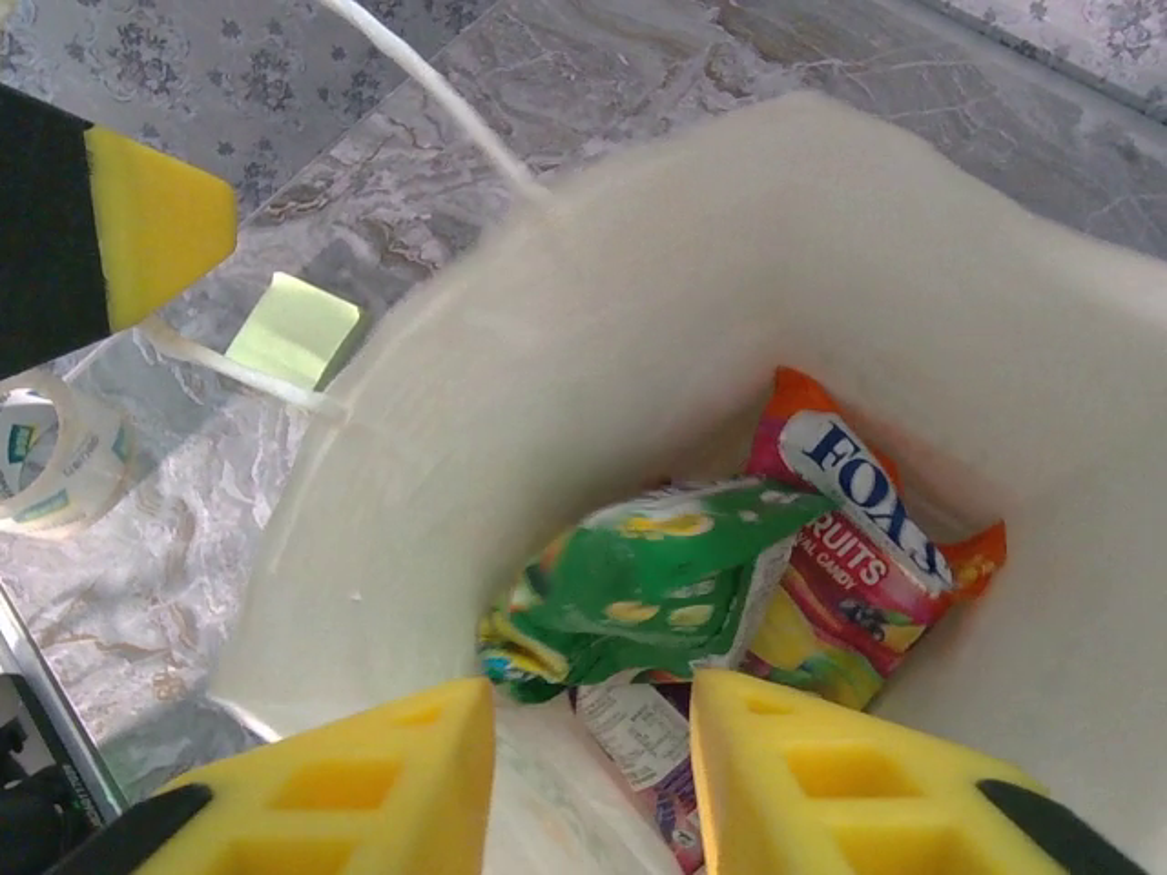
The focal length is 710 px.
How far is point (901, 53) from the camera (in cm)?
47.9
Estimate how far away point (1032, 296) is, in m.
0.167
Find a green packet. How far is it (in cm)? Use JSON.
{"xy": [659, 587], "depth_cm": 24.9}
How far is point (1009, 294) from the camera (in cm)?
17.2
